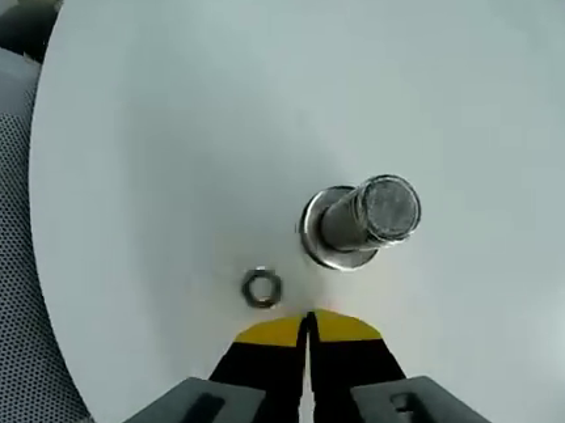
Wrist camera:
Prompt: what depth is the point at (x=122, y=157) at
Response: Looking through the camera, the point at (x=122, y=157) is about 0.132m away.

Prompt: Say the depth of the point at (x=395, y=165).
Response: The camera is separated from the point at (x=395, y=165) by 0.134m.

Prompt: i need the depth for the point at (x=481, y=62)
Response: The point at (x=481, y=62) appears at a camera distance of 0.148m.

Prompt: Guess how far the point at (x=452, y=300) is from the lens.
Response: The camera depth at the point at (x=452, y=300) is 0.125m.

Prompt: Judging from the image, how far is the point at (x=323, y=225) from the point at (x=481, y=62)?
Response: The distance of the point at (x=323, y=225) from the point at (x=481, y=62) is about 0.184m.

